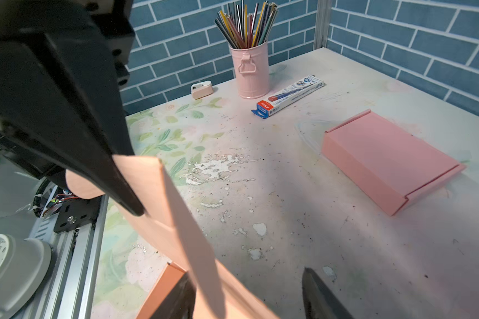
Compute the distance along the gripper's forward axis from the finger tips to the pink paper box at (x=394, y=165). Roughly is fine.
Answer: 0.18 meters
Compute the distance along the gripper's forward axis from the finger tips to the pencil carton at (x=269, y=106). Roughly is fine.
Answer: 0.41 meters
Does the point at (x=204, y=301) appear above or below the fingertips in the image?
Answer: below
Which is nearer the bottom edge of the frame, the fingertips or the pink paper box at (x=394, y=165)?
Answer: the fingertips
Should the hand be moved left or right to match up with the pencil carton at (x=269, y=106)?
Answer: right
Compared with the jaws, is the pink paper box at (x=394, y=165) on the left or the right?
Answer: right
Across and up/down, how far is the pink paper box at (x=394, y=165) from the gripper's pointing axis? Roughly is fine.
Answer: right: 0.21 meters and down: 0.02 meters
